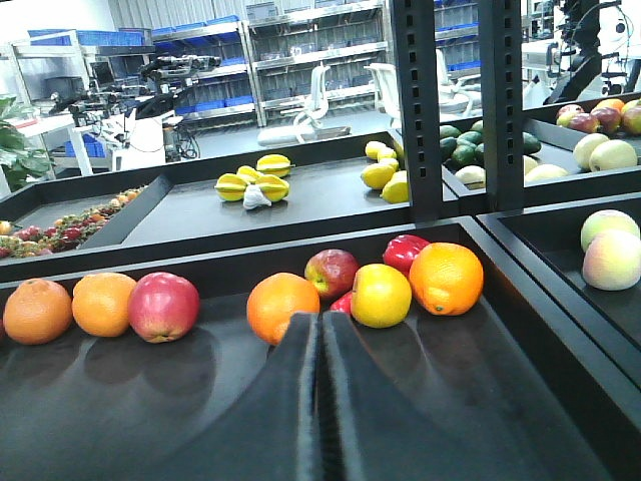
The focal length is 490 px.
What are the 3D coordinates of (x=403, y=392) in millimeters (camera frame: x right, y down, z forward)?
(90, 177, 528)

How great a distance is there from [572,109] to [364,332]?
3.633ft

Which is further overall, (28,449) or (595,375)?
(28,449)

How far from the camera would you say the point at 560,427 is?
1.477 feet

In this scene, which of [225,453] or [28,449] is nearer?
[225,453]

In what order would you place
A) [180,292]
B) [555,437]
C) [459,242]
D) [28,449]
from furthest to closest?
[459,242] > [180,292] > [28,449] > [555,437]

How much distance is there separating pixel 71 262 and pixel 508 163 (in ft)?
2.514

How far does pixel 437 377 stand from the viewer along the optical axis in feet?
1.776

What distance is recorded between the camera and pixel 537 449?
43.2 cm

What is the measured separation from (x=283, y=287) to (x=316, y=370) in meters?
0.531

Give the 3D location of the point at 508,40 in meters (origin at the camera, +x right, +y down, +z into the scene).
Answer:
(0.272, -0.264, 0.714)

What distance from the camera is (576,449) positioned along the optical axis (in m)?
0.424

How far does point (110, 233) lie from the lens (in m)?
1.124

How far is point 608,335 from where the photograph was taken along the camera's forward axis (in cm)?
45.8

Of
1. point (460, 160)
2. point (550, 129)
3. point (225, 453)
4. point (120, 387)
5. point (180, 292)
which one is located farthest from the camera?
point (550, 129)

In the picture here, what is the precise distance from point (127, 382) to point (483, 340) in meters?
0.438

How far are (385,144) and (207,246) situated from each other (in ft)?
2.415

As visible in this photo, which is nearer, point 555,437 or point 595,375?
point 595,375

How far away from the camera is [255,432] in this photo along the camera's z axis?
69mm

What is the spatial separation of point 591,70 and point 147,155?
2.677 metres

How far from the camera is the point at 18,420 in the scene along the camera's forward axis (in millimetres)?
584

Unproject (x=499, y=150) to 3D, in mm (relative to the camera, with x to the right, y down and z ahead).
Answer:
(277, -114, 760)

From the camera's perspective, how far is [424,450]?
0.064m
